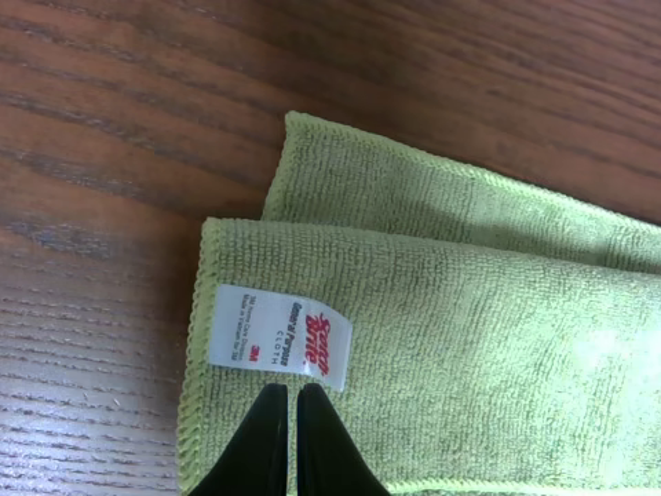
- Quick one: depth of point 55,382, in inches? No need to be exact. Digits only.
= 5
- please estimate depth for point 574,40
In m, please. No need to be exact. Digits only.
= 0.18
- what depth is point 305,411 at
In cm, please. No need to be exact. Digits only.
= 8
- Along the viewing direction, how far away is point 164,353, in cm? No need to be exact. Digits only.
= 13
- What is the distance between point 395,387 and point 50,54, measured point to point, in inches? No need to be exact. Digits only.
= 6
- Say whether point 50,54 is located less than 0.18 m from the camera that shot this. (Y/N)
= Y
